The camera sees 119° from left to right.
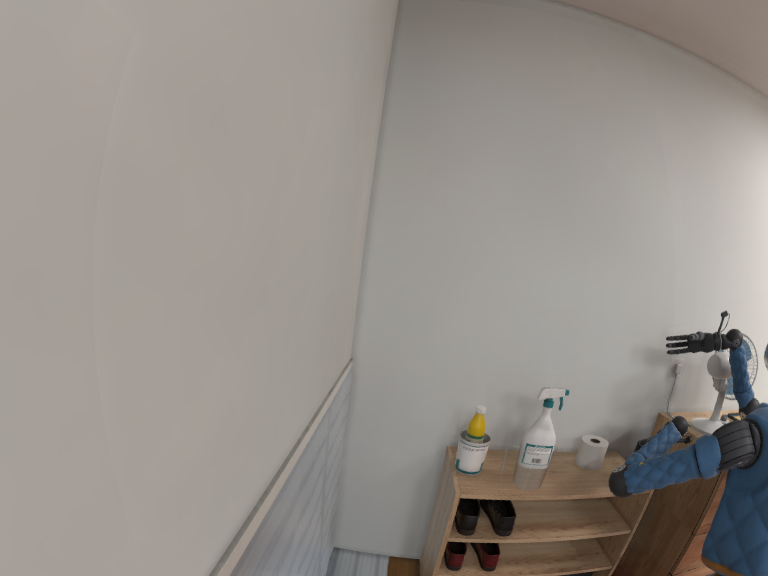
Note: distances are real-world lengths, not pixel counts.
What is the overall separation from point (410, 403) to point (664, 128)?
154.5 centimetres

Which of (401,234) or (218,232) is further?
(401,234)

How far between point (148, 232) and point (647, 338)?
1.586 meters

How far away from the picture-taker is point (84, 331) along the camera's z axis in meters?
0.153

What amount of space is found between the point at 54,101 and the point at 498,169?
1.285 metres

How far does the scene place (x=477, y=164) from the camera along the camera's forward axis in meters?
1.221

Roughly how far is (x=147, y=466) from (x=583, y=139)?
1.511 m

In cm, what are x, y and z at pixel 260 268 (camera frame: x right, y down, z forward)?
(-13.9, -2.2, 40.2)

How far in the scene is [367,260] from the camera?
127.0 cm

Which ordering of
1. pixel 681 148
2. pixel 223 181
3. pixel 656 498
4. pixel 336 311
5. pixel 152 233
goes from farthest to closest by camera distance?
pixel 681 148 > pixel 656 498 > pixel 336 311 > pixel 223 181 > pixel 152 233

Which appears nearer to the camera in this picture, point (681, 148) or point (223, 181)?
point (223, 181)

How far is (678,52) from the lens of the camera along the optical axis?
110.3 centimetres

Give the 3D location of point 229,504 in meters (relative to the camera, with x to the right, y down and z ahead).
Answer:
(-0.178, 0.249, 0.350)

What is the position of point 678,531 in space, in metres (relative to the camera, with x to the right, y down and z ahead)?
(1.102, 0.911, 0.856)

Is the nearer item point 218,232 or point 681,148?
point 218,232

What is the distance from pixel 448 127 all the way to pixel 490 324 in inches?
28.07

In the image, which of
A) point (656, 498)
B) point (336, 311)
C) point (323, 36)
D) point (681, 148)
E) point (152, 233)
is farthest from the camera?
point (681, 148)

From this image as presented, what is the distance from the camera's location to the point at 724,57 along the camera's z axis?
0.984 meters

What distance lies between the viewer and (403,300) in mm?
1270

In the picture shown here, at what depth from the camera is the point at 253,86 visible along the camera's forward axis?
0.300m

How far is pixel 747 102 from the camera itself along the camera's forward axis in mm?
1077

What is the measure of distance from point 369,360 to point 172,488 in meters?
1.064

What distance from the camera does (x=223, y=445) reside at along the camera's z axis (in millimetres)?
338
